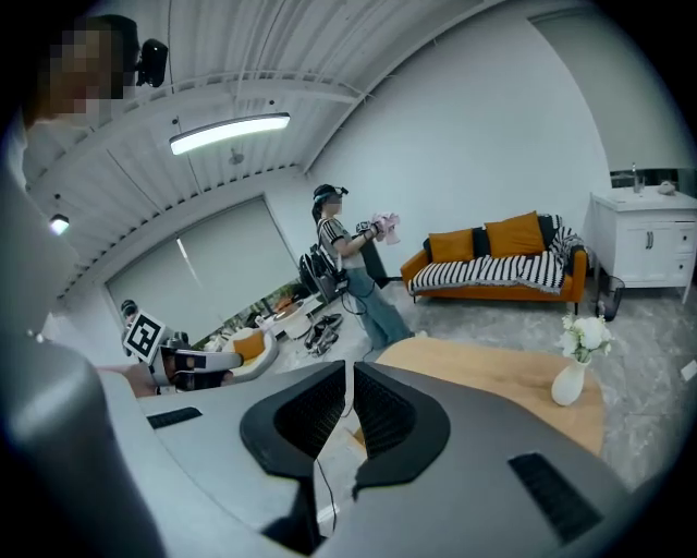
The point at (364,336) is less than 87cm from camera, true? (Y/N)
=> N
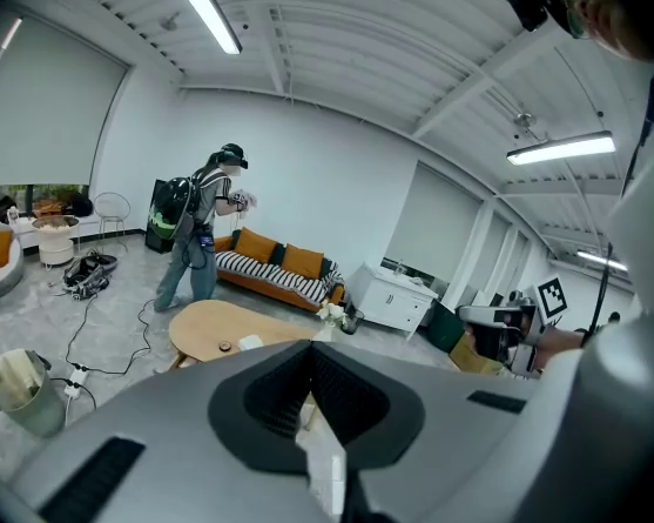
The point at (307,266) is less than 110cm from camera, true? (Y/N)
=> N
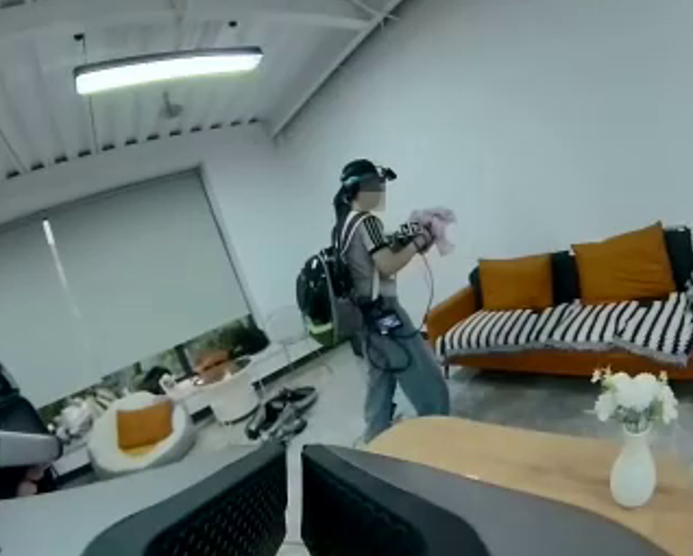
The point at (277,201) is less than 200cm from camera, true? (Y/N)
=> N
